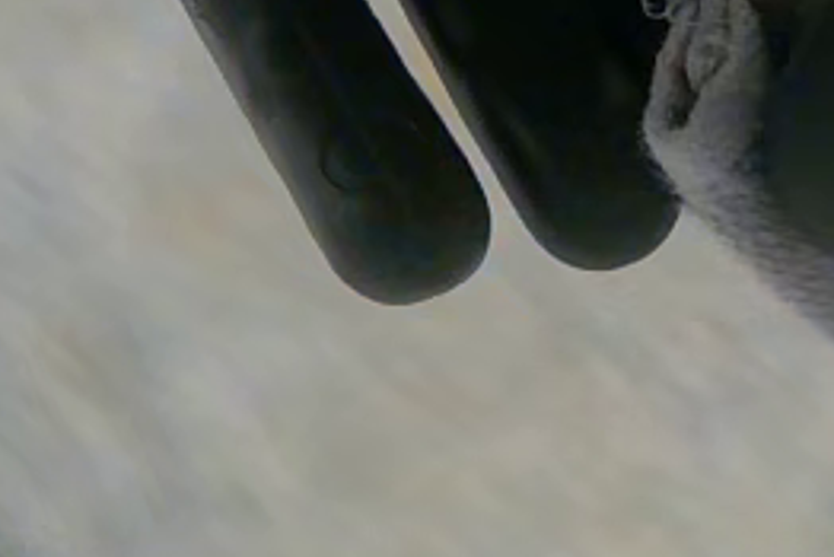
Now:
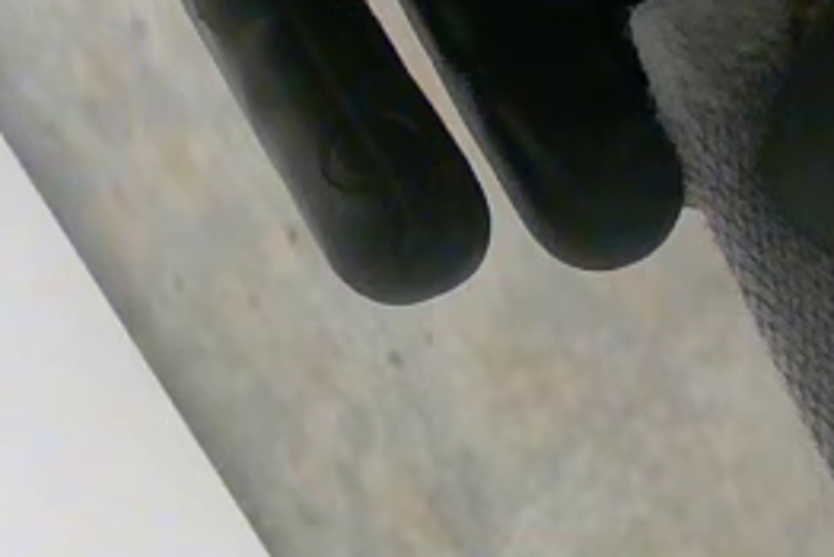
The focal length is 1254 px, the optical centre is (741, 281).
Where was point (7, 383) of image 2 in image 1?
out of view
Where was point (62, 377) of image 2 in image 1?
out of view
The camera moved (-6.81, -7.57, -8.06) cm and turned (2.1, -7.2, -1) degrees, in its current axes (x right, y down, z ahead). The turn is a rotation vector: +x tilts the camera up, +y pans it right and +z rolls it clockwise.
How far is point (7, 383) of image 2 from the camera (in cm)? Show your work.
In image 1: out of view, so can't triangulate
Estimated depth ≈ 62.0 cm
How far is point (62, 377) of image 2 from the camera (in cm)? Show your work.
In image 1: out of view, so can't triangulate
Estimated depth ≈ 65.5 cm
